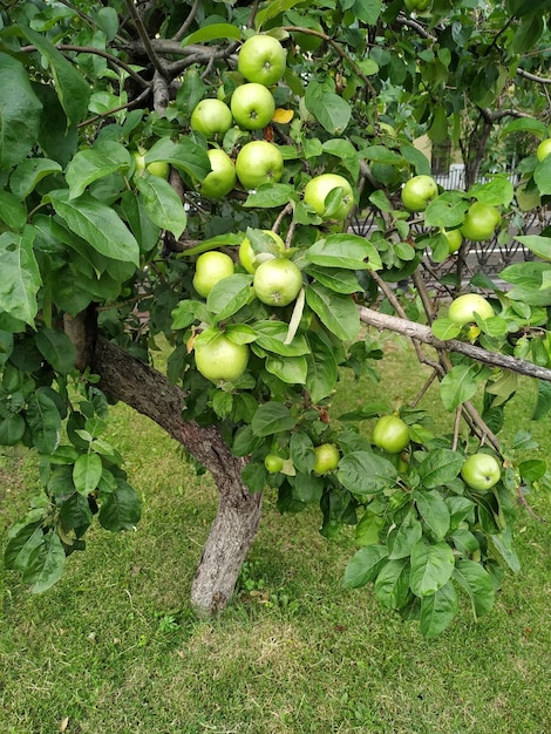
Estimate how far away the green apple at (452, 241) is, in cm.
134.0
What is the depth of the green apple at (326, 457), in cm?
170.6
